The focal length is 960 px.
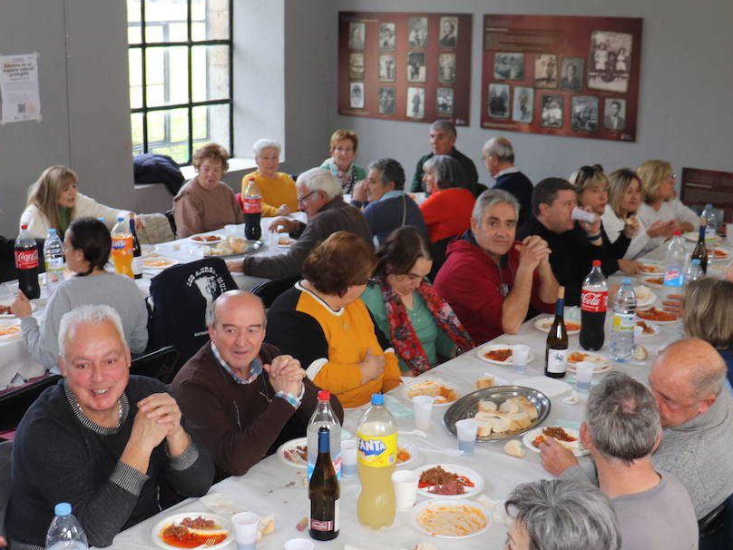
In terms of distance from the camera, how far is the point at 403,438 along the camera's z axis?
3467mm

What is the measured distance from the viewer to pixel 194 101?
9855mm

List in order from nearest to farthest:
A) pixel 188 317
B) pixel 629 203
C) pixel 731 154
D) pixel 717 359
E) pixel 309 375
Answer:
pixel 717 359, pixel 309 375, pixel 188 317, pixel 629 203, pixel 731 154

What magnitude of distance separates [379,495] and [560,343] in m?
1.65

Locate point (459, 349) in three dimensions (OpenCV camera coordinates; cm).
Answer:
(45, 37, 471)

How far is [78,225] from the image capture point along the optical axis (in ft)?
14.4

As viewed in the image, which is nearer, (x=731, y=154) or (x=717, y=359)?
(x=717, y=359)

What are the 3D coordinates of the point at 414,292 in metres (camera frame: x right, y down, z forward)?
(0.23, 0.09, 4.61)

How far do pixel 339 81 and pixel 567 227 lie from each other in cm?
543

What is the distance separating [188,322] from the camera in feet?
15.6

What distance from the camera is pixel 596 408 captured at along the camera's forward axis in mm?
2714

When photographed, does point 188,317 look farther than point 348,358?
Yes

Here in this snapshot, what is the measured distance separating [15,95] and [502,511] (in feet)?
19.4

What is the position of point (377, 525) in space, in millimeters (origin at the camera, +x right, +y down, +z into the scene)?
(32, 735, 2820)

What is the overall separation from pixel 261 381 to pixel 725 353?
1.77m

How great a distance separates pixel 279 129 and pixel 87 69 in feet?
8.42

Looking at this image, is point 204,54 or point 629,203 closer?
point 629,203

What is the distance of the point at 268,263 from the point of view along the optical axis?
575 centimetres

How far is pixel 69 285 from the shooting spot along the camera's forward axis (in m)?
4.37

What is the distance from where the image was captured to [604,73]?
341 inches

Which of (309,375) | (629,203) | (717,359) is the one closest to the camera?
(717,359)

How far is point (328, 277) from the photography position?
3866 millimetres

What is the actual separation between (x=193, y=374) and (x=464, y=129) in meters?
6.80
